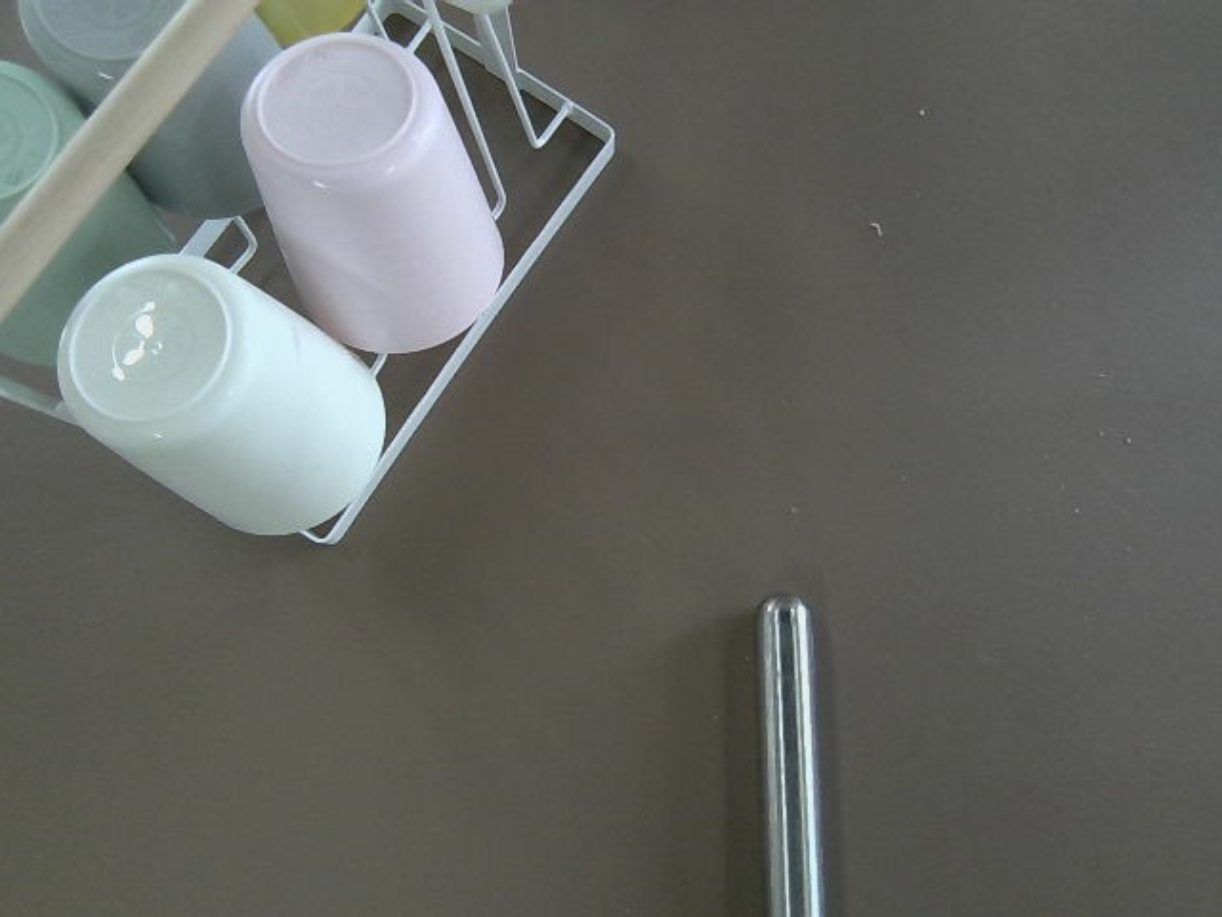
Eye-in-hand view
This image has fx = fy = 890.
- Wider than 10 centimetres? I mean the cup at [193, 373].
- No
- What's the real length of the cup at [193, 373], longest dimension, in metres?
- Around 0.100 metres
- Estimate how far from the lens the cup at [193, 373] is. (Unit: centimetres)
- Around 23.6 centimetres
